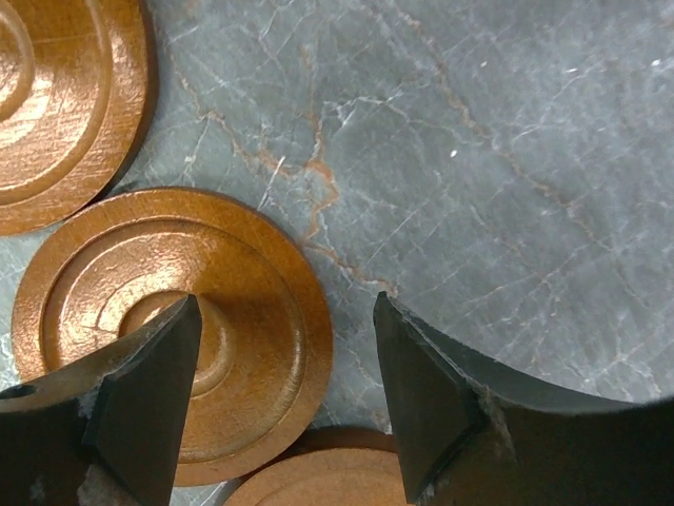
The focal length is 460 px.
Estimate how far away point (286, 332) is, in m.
0.159
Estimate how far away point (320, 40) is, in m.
0.144
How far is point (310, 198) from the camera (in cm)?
15.6
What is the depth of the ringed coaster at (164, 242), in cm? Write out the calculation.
Physical size ≈ 10.7 cm
Opposite edges: (53, 236), (313, 415)
Size in the image = √((313 − 53)² + (415 − 236)²) = 316 px
Distance from the camera = focal length × physical size / size in the image = 460 × 10.7 / 316 = 15.6 cm
